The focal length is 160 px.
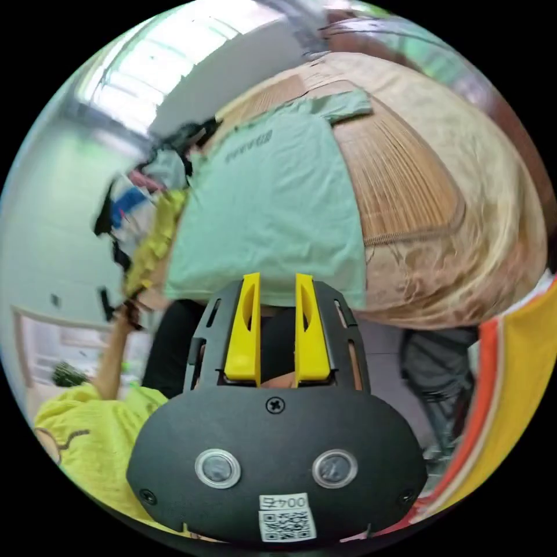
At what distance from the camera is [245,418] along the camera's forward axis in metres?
0.042

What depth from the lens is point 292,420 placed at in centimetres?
4.1
